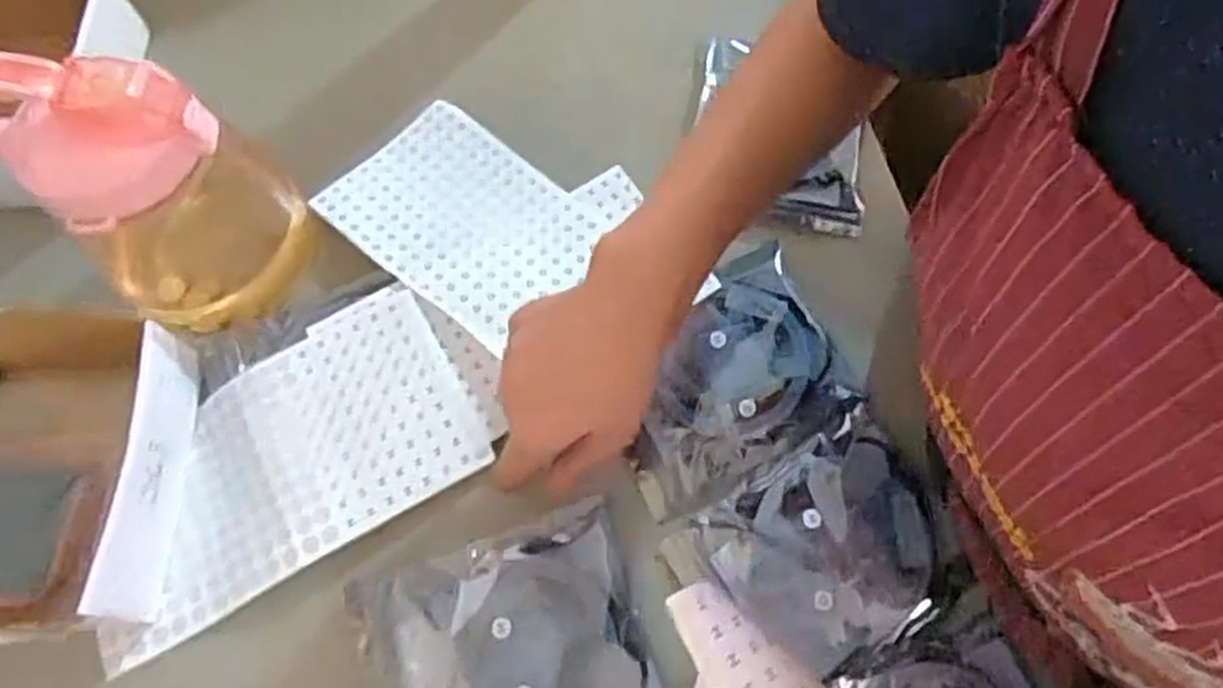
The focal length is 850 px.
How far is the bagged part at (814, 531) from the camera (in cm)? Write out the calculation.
Endpoints: (727, 597), (907, 464)
True size: about 12.6 cm
Apparent size = sqrt((907 - 727)^2 + (597 - 464)^2) = 224 px
Distance from the camera = focal length * true size / apparent size = 850 * 12.6 / 224 = 47.8 cm
